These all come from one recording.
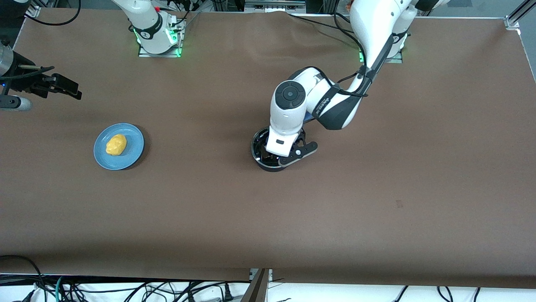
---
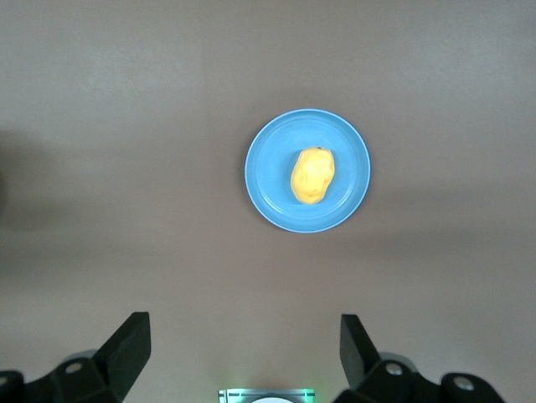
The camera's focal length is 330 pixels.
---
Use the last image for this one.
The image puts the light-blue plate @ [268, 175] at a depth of 53.1cm.
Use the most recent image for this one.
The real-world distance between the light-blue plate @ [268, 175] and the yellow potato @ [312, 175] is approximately 8.1cm.
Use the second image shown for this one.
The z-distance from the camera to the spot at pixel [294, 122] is 51.0cm.
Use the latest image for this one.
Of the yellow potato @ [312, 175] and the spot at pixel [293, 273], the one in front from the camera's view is the yellow potato @ [312, 175].
